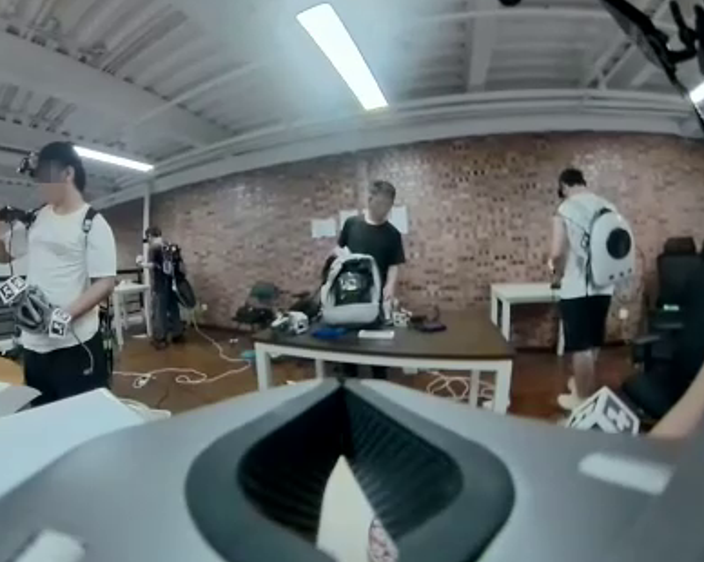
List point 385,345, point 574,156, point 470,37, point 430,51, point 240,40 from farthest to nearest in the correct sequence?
1. point 574,156
2. point 430,51
3. point 470,37
4. point 240,40
5. point 385,345

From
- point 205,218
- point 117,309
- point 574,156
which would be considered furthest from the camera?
point 205,218

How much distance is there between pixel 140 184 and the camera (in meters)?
3.67

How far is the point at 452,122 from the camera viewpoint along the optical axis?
2.52 m

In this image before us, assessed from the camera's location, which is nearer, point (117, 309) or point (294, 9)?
point (294, 9)

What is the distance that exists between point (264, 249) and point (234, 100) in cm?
180.0

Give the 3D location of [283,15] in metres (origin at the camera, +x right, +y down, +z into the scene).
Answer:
(-0.466, -1.899, 1.395)

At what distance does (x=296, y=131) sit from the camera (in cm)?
272.2

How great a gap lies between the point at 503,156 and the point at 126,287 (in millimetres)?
4701

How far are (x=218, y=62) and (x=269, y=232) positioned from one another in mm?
1970

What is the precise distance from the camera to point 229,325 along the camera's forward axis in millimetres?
3546

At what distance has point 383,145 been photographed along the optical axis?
9.015ft

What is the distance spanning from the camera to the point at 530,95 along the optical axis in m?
1.87

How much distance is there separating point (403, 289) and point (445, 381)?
3.468 feet

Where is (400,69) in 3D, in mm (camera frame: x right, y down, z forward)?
(497, -2023, 2178)

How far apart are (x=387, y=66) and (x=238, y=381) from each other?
10.431 feet

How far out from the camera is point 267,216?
3241mm

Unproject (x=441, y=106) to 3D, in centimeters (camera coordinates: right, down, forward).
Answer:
(87.4, -162.7, 221.9)

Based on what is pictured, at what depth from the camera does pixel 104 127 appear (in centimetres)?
233.3

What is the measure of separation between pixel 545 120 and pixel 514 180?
0.75 m

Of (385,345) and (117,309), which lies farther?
(117,309)

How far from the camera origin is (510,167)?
247.0cm

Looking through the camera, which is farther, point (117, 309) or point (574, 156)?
point (117, 309)
